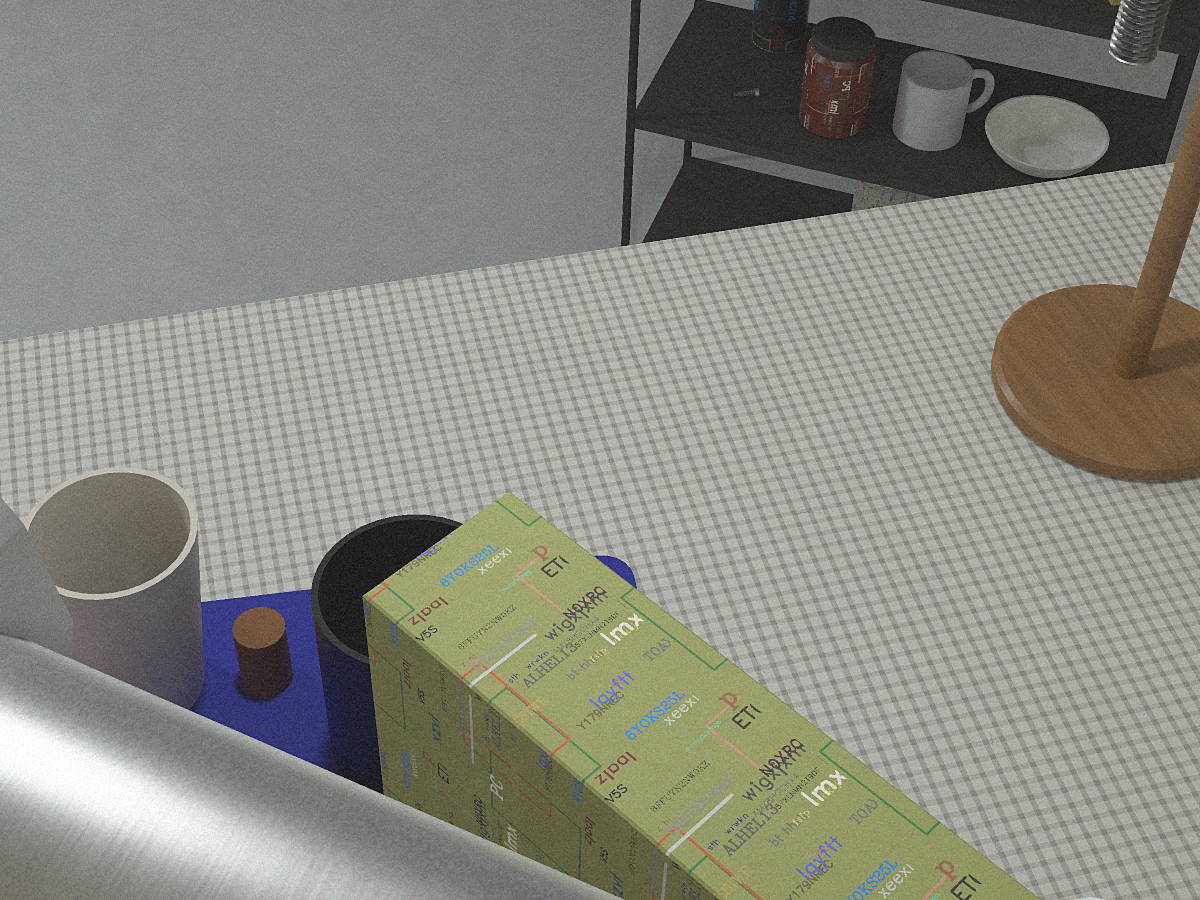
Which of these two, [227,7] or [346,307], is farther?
[227,7]

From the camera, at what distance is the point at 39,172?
2465mm

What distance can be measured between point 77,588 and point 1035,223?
1.993ft

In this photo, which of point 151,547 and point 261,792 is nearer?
point 261,792

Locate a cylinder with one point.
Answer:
[263, 652]

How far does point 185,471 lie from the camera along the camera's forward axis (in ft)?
3.189

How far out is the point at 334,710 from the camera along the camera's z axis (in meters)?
0.806

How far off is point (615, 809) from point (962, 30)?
242.3cm

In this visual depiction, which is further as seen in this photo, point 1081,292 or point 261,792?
point 1081,292

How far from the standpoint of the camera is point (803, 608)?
91.9cm

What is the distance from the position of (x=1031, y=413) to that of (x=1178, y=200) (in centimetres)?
13.7

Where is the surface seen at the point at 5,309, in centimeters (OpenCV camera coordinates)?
(-72.6, -17.2, 228.1)

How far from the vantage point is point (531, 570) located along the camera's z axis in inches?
21.39

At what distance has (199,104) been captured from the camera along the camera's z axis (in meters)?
2.575

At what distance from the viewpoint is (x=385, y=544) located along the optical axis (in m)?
0.819

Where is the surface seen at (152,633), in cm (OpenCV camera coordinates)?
(-19.3, 7.9, 80.4)

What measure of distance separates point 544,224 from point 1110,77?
87.5 centimetres

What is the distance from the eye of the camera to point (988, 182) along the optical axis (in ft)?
6.843
